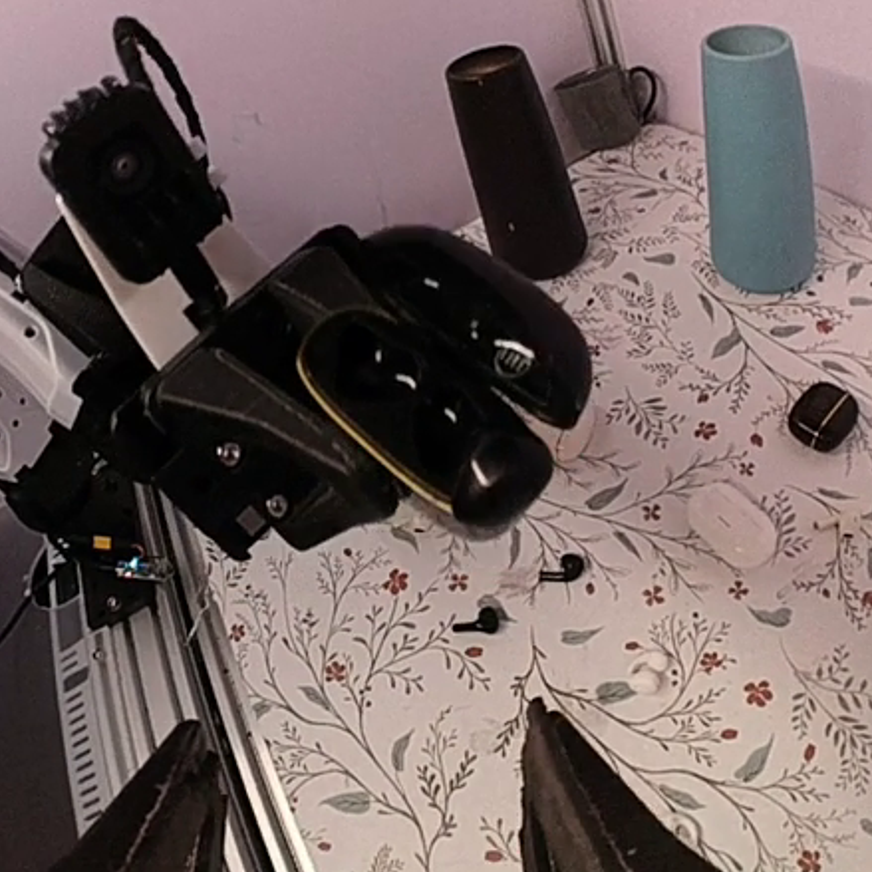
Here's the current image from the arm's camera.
The approach depth from the fingertips to the white earbud is about 188 mm.
Projected onto the approach axis, the distance from the fingertips to the white case at column 733, row 521 comes to 240 mm.
Straight-line range from the fingertips to the small black case at column 819, row 416: 430 mm.
Compared with the fingertips, the white case at column 733, row 521 sits off to the side by 230 mm right.
Measured sideways from the fingers, the position of the white earbud is 167 mm right.
